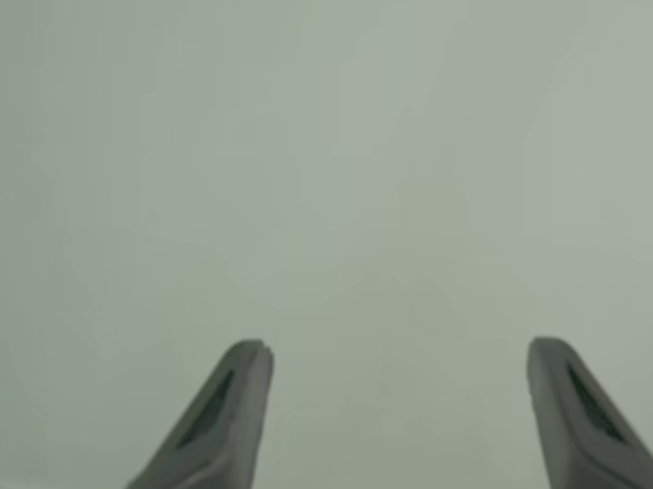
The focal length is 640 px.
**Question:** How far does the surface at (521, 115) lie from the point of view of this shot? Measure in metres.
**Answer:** 0.533 metres

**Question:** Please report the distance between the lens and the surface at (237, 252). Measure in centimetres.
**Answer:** 59.2 centimetres

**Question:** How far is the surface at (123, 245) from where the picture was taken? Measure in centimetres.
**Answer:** 59.7 centimetres

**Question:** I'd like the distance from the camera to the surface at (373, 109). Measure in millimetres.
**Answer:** 542 millimetres

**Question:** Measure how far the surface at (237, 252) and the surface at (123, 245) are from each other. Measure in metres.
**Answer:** 0.103 metres

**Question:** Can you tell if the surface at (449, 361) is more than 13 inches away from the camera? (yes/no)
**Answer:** yes

